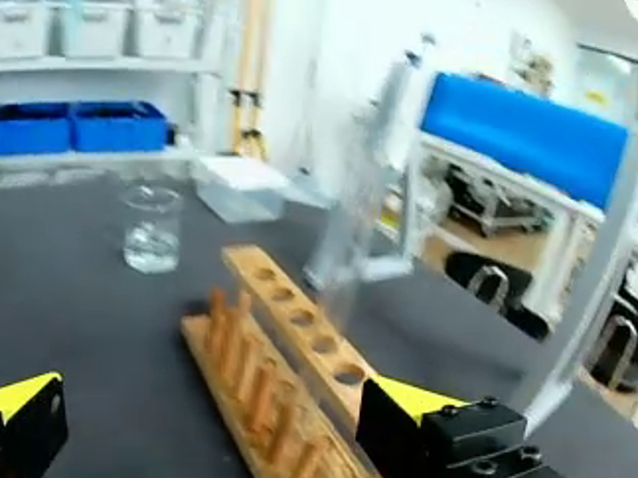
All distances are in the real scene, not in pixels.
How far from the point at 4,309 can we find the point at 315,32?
8.703 ft

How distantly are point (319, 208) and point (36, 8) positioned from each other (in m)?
1.406

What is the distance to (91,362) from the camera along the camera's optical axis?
0.299m

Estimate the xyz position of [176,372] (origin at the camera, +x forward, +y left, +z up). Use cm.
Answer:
(31.9, 11.4, -11.2)

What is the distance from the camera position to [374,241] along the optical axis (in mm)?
660

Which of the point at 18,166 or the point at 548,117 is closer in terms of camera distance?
the point at 548,117

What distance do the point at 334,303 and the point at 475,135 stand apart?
22.2 centimetres

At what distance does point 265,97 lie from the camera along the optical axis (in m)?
2.536

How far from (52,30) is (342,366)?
69.73 inches

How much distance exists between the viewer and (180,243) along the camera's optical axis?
1.729 feet

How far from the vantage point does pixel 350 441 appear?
0.969 ft

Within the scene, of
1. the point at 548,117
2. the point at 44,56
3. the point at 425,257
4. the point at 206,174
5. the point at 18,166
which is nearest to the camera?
the point at 548,117

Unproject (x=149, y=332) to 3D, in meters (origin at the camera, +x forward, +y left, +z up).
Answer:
(0.354, 0.153, -0.088)

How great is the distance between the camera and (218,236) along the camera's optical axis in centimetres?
56.8

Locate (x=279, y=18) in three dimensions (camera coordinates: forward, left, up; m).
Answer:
(2.353, 0.185, 1.374)

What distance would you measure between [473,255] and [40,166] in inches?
78.74

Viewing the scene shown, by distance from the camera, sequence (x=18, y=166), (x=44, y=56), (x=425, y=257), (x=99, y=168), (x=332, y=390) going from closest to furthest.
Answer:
(x=332, y=390)
(x=44, y=56)
(x=18, y=166)
(x=99, y=168)
(x=425, y=257)

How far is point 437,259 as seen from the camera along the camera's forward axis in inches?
102.96

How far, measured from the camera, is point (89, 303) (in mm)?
369

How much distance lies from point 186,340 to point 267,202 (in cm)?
33.2

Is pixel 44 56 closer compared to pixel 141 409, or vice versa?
pixel 141 409

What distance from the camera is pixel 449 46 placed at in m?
3.273

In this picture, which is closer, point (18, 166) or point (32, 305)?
point (32, 305)
